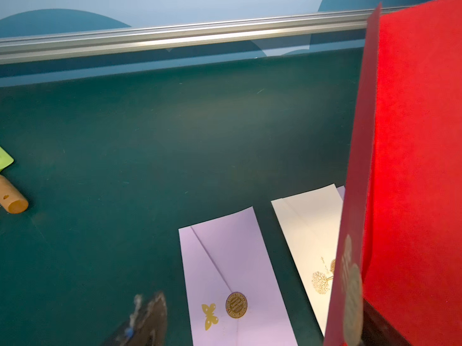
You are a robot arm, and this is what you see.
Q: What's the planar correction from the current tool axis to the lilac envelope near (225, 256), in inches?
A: left 1.5, down 5.0
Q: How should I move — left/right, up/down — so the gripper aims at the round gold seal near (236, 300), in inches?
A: left 0.8, down 5.9
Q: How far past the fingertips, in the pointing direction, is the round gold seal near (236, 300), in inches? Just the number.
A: 3.9
